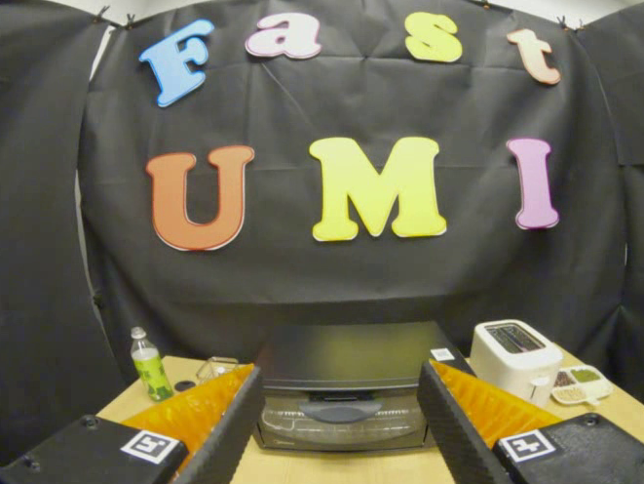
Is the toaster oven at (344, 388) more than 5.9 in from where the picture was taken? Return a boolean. True
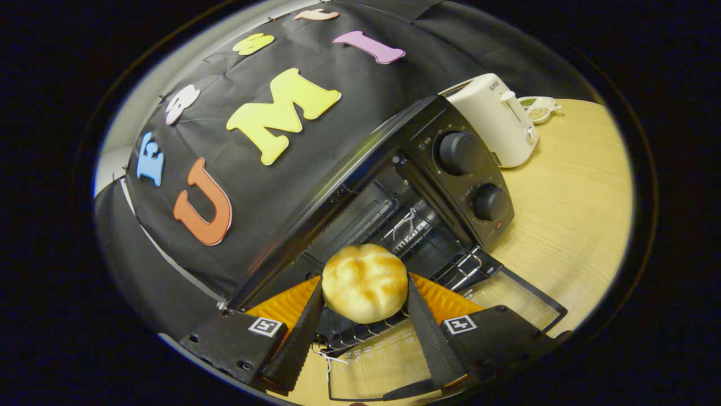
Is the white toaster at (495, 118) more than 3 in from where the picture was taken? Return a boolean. True
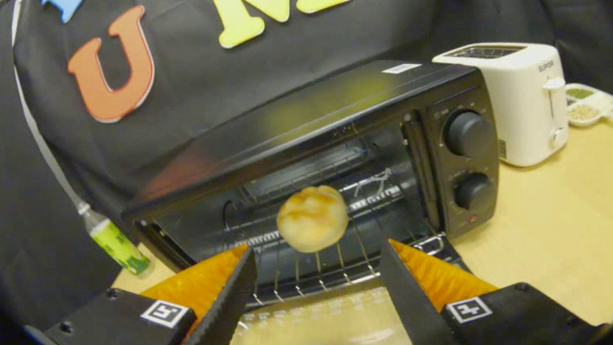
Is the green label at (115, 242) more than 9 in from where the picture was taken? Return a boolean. True
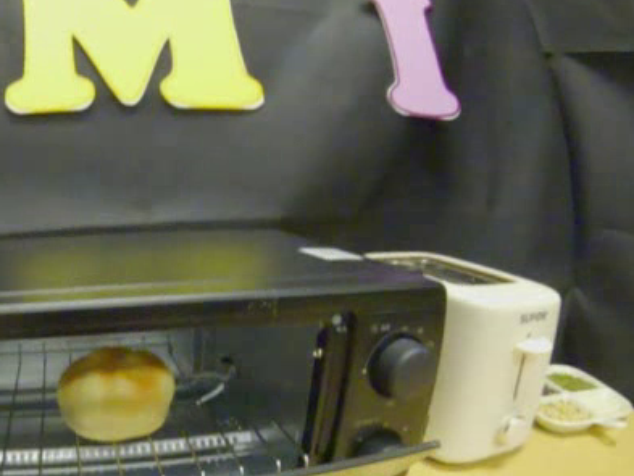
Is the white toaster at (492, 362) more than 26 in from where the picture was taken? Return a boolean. False
